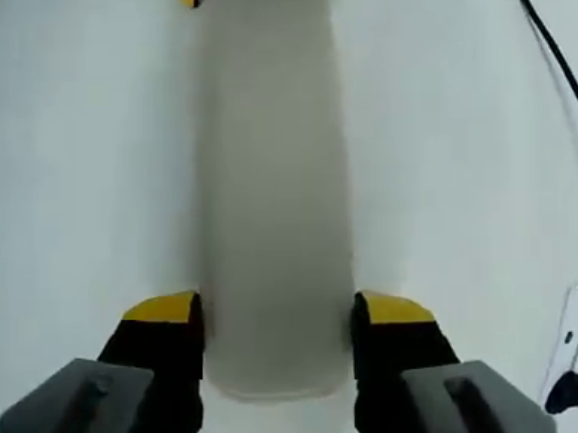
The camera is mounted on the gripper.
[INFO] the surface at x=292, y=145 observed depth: 10.6 centimetres
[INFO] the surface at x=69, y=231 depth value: 12.6 centimetres
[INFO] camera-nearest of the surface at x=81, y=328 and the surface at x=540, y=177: The surface at x=81, y=328
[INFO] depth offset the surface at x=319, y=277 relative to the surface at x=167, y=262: -2.5 centimetres
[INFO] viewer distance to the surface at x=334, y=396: 13.5 centimetres
